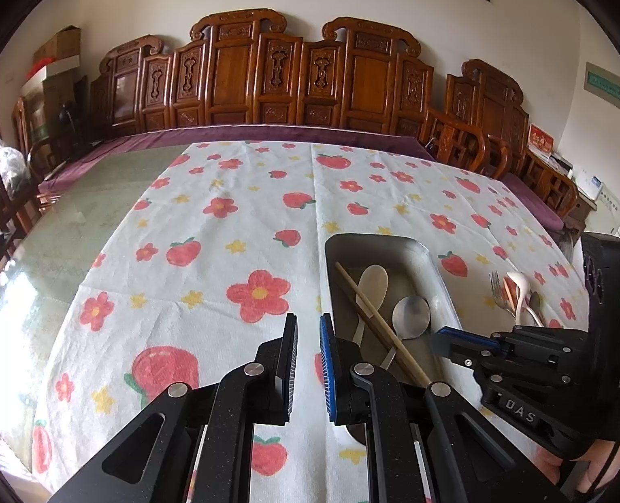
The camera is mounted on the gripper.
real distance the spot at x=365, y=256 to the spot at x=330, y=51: 1207 mm.
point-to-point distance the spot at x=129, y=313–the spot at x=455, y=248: 469 mm.
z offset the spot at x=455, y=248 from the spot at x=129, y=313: 134 mm.
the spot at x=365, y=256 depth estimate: 282 mm.
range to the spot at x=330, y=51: 945 mm.
